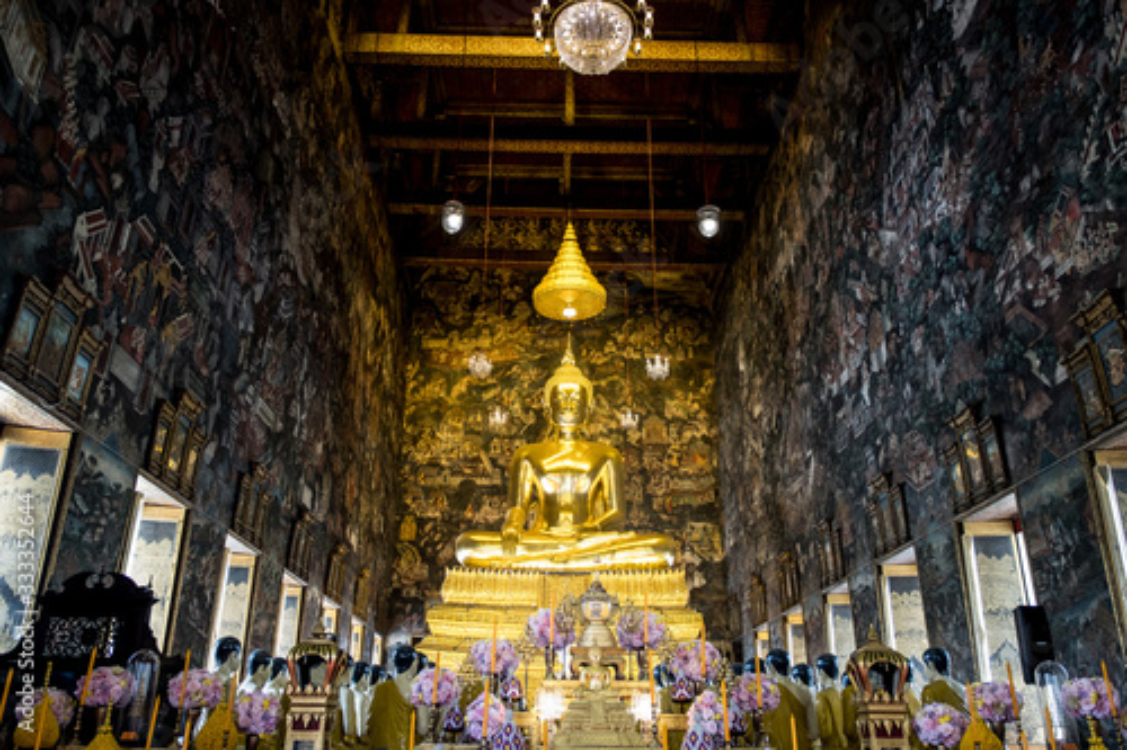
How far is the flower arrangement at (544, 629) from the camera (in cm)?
460.9
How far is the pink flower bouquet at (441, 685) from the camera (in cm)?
370.5
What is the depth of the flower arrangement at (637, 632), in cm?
465.2
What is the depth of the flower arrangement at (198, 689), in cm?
321.9
